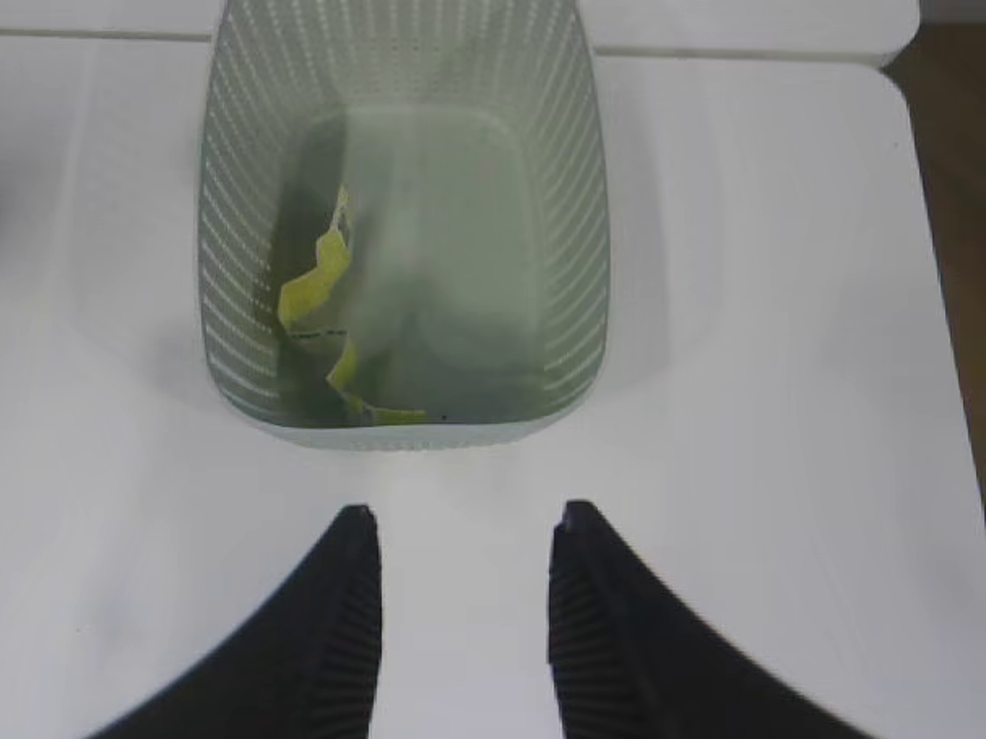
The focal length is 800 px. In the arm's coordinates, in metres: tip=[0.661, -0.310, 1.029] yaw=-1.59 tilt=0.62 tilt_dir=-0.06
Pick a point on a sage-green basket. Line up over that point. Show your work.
Sage-green basket: at (574, 244)
Going straight down, the gripper lands at: (438, 522)
Gap right in the image ≈ 0.060 m
Gap up in the image ≈ 0.119 m
Image right, in the arm's axes = (cos(yaw), sin(yaw)) = (cos(-1.59), sin(-1.59)) = (-0.019, -1.000)
Image up, in the arm's axes = (-sin(yaw), cos(yaw)) = (1.000, -0.019)
Move = gap right * image right + gap up * image up = 0.060 * (-0.019, -1.000) + 0.119 * (1.000, -0.019) = (0.118, -0.062) m
Goal = tip + move = (0.661, -0.310) + (0.118, -0.062) = (0.779, -0.372) m
Length of the move = sqrt(0.118^2 + (-0.062)^2) = 0.133 m
Lined up already (within 0.02 m)? 0.133 >= 0.02, so no
